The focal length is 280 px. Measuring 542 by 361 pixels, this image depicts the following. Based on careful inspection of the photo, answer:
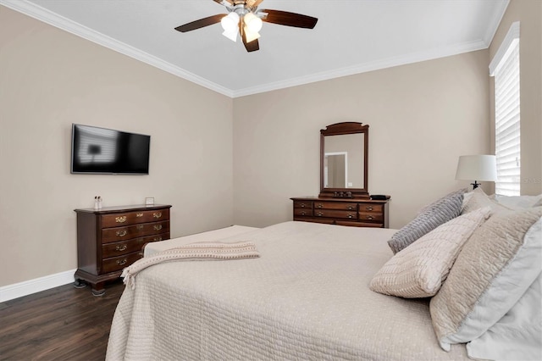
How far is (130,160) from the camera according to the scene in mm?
3566

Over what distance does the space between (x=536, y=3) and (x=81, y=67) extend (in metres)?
4.15

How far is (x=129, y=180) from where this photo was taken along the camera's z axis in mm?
3625

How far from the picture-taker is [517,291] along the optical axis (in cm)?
76

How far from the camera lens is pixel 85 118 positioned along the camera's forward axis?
3.20 meters

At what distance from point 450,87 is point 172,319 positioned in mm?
4017

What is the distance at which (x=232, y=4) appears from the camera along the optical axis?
7.06 feet

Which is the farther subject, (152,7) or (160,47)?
(160,47)

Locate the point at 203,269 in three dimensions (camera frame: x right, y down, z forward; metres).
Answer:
(-0.35, 0.46, 1.44)

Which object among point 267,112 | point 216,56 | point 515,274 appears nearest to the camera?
point 515,274

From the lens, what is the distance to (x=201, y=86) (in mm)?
4676

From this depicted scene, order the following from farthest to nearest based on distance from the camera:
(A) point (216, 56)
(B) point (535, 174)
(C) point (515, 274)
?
1. (A) point (216, 56)
2. (B) point (535, 174)
3. (C) point (515, 274)

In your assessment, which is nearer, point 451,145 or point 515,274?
point 515,274

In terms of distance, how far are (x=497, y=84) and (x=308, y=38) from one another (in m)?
2.11

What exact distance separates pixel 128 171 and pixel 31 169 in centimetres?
96

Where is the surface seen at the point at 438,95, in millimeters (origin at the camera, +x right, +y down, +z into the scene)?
(2188, -1113, 3609)

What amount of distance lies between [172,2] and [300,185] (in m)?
3.01

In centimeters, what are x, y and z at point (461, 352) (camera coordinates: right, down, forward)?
(54, 48, 78)

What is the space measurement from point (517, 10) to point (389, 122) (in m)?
1.79

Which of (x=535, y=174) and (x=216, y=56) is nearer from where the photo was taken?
(x=535, y=174)

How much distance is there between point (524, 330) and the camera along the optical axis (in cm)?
75

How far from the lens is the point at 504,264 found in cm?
76

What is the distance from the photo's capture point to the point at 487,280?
30.7 inches
